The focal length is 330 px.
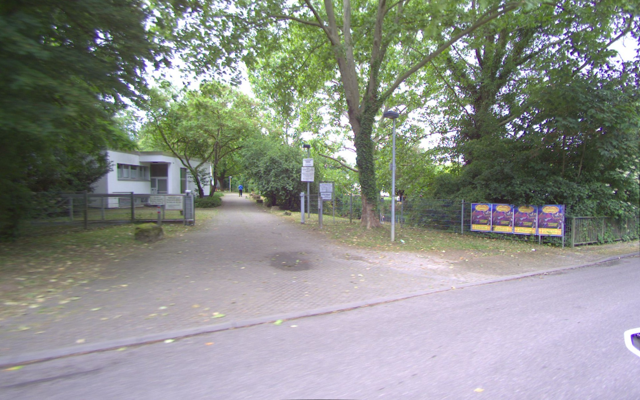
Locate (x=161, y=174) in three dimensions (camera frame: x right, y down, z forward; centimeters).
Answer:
(-1361, -223, 2766)

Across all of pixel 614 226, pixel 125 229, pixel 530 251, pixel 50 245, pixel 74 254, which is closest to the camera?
pixel 74 254

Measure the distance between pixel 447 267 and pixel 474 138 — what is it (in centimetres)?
1145

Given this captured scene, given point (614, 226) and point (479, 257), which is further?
point (614, 226)

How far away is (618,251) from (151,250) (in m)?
13.5

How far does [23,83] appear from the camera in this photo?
15.2ft

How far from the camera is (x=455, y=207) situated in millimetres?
13163

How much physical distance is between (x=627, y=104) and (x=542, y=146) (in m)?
3.37

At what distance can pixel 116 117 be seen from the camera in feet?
202

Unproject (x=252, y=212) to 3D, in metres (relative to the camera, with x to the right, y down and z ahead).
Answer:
(-4.24, 0.62, 20.04)

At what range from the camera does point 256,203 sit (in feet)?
95.2

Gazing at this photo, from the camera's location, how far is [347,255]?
857 cm

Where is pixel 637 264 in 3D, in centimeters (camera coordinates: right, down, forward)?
(821, 155, 854)

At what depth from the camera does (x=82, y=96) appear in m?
4.75

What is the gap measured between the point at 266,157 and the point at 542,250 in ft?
58.4

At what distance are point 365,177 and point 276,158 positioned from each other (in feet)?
42.3

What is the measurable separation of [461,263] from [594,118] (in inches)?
245

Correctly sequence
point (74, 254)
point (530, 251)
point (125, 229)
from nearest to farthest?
point (74, 254)
point (530, 251)
point (125, 229)

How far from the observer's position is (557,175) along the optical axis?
10.5 meters

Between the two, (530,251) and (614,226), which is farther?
(614,226)

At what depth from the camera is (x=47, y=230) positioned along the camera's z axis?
1039cm

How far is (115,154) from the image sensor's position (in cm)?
2394

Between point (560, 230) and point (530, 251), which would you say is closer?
point (530, 251)
